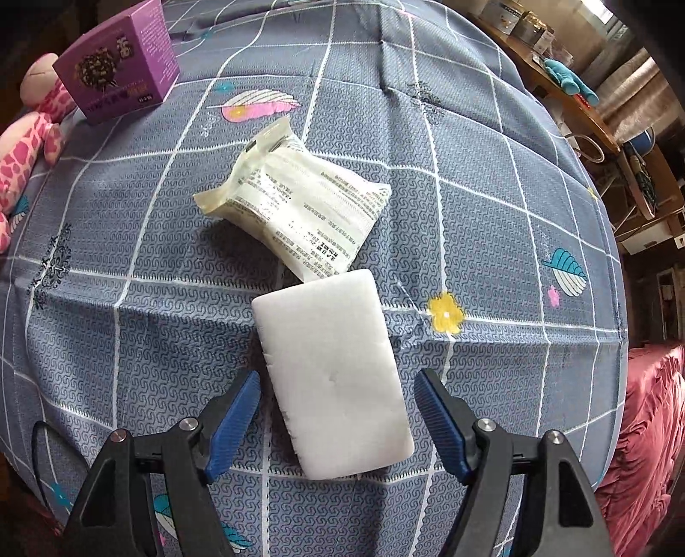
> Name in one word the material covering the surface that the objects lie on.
fabric
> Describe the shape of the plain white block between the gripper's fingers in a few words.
flat rectangle with rounded corners
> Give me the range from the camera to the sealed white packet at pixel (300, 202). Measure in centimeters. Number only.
12.8
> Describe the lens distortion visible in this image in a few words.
wide-angle, fisheye-like curving
